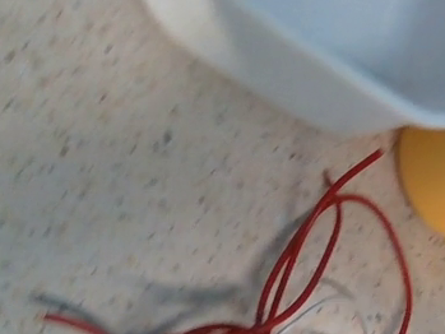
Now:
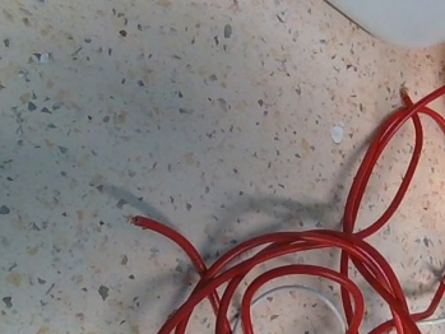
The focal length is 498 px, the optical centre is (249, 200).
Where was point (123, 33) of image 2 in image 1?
[64, 151]
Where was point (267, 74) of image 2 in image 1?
[207, 173]
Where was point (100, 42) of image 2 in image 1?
[41, 162]
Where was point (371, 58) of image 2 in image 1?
[315, 145]
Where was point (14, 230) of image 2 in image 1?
out of view
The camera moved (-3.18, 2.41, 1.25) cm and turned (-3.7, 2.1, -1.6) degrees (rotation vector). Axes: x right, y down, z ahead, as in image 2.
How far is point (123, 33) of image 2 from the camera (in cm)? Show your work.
Match in image 1: (64, 151)
Lens distortion: small
Corrected for the turn = (64, 151) rotated by (3.7, -2.1, 1.6) degrees = (43, 112)
Disparity in x = 43 − 123 = -80 px
Pixels from centre = 43 − 249 = -206 px
Depth = (focal length × move right − pixels from centre × move ahead) ÷ disparity = (498 × (-3.18) − (-206) × 1.25) ÷ (-80) = (-1583.64 − (-257.5)) ÷ (-80) = -1326.14 ÷ (-80) = 16.6 cm
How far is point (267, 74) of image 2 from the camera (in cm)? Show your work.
Match in image 1: (207, 173)
Lens distortion: small
Corrected for the turn = (207, 173) rotated by (3.7, -2.1, 1.6) degrees = (189, 139)
Disparity in x = 189 − 267 = -78 px
Pixels from centre = 189 − 249 = -60 px
Depth = (focal length × move right − pixels from centre × move ahead) ÷ disparity = (498 × (-3.18) − (-60) × 1.25) ÷ (-78) = (-1583.64 − (-75)) ÷ (-78) = -1508.64 ÷ (-78) = 19.3 cm
